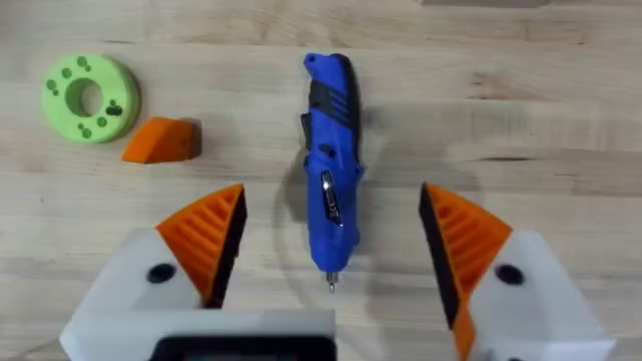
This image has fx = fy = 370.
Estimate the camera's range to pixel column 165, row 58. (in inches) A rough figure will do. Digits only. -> 15
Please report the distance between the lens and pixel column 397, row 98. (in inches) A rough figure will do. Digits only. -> 14
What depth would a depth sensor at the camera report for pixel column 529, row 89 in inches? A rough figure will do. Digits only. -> 14
